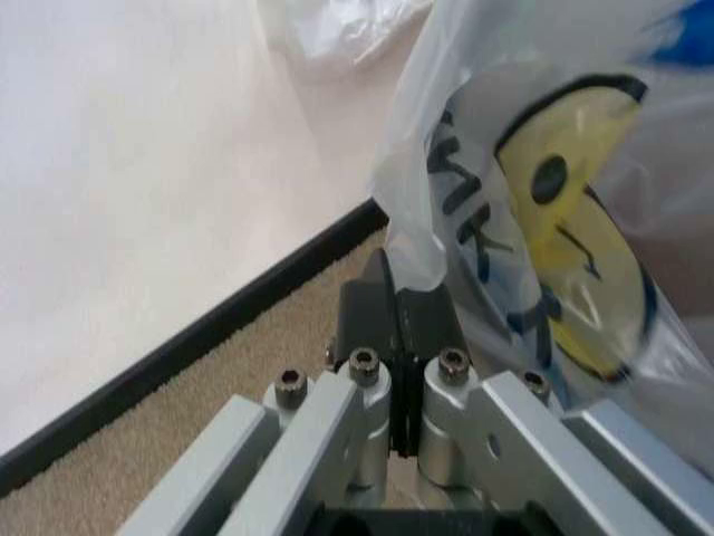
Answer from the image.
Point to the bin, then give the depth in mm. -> not in view
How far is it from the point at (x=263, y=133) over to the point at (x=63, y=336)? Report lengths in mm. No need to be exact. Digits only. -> 276
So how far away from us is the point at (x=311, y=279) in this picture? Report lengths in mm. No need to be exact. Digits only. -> 526
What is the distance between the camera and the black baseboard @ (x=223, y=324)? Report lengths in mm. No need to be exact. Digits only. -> 488
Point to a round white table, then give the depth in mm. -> round white table not visible
